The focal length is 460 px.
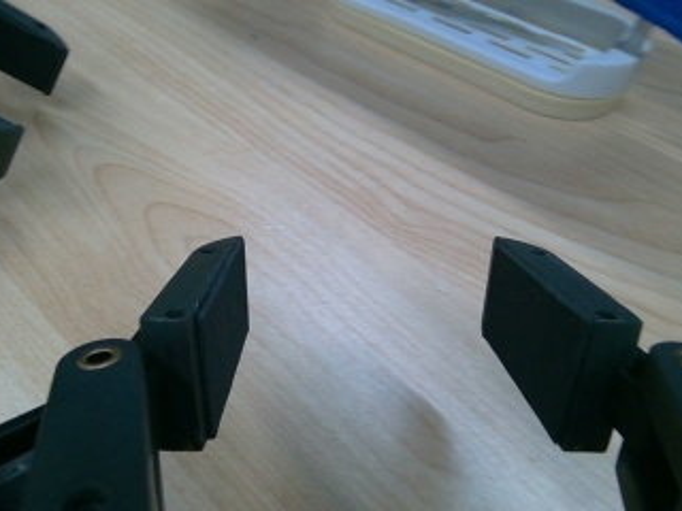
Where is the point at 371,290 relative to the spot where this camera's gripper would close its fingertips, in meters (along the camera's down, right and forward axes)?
(0.004, 0.004, 0.032)

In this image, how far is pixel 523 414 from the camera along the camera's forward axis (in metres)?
0.124

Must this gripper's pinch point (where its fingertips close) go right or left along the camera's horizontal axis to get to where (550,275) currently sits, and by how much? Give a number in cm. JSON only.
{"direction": "right", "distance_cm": 3.2}

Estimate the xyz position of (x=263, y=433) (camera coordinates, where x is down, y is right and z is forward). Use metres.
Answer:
(0.045, -0.020, 0.115)

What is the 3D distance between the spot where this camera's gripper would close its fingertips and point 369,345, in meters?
0.028

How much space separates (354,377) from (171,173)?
0.101 meters

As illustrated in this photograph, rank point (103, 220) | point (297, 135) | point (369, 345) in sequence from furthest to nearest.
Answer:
1. point (297, 135)
2. point (103, 220)
3. point (369, 345)

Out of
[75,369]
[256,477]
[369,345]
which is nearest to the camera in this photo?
[75,369]

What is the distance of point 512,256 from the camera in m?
0.093

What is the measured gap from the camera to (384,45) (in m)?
0.237

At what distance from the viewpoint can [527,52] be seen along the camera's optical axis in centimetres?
21.9

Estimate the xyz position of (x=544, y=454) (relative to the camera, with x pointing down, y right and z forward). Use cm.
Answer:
(5.0, 5.1, 11.7)

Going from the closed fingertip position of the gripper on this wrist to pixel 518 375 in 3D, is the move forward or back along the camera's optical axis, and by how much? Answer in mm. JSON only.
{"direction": "back", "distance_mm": 23}

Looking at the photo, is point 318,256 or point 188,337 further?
point 318,256

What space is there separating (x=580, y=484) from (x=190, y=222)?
0.135 m

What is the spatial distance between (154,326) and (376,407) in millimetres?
71

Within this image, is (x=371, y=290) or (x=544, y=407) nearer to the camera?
(x=544, y=407)

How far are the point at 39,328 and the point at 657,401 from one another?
143 mm

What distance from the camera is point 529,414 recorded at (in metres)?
0.124

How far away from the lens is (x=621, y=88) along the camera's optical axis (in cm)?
20.3

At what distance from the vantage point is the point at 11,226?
14.9 centimetres

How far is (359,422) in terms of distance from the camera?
119mm

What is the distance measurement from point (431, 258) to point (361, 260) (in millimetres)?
23

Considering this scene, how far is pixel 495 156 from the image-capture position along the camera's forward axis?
189 millimetres

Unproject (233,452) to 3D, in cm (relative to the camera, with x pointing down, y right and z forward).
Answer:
(4.8, -2.6, 11.2)

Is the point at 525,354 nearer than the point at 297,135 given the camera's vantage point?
Yes
